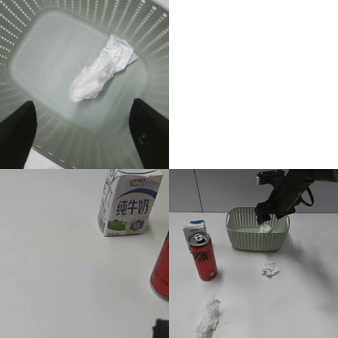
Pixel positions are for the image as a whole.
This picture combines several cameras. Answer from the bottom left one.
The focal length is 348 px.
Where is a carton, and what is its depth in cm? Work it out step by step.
Location: (130, 198)
Opposite edges: (103, 189), (153, 204)
Size in the image = sqrt((153 - 103)^2 + (204 - 189)^2) = 52 px
True size ≈ 7.0 cm
Depth = focal length * true size / size in the image = 348 * 7.0 / 52 = 46.8 cm
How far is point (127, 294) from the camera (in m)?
0.427
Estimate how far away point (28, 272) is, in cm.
44.2
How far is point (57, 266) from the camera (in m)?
0.453
